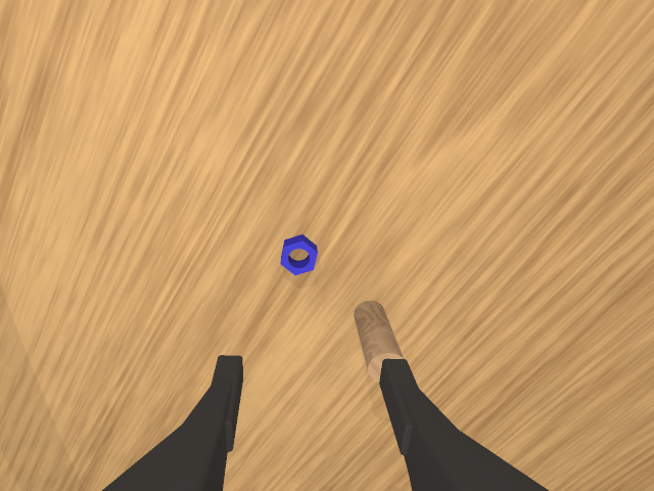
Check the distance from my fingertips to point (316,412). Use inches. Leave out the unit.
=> 10.8
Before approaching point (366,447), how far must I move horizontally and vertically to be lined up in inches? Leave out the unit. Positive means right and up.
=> 2.8, -10.0
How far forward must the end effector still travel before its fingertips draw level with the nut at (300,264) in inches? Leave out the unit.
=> 6.7
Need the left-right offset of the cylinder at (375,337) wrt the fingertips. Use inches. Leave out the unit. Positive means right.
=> 2.2
